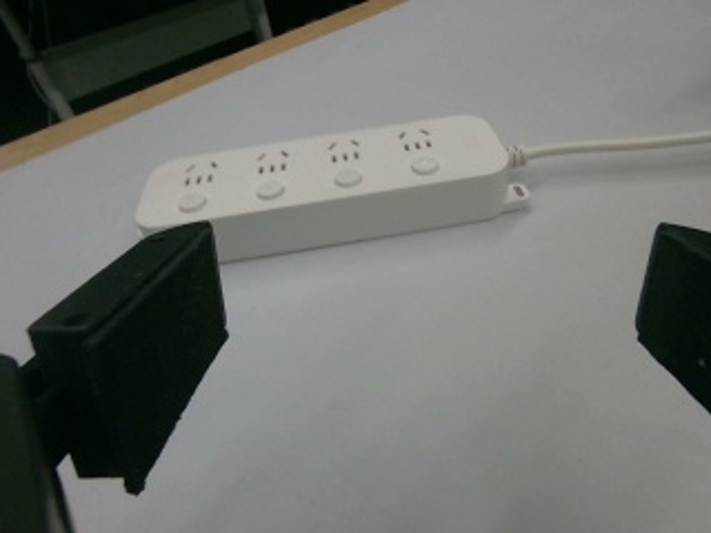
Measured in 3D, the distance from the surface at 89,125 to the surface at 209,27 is 1.62 m.
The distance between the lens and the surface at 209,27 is 1.83 m.
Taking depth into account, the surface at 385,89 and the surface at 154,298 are 0.37 m apart.
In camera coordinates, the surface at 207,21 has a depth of 1.82 m.
